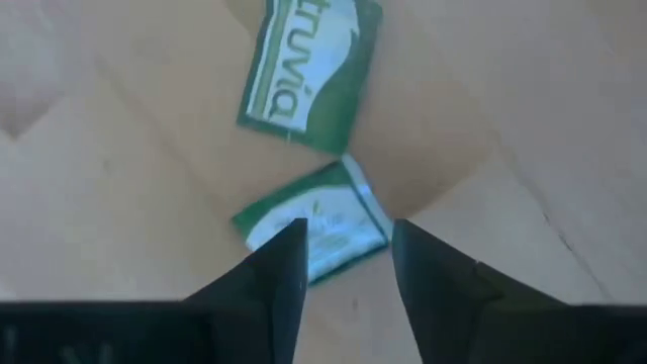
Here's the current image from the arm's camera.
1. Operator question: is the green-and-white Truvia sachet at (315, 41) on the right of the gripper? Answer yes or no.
no
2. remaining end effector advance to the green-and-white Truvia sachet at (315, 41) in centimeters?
I'd say 2.7 centimeters.
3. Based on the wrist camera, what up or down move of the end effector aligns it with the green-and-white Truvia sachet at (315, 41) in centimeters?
Jog 6.1 centimeters up.
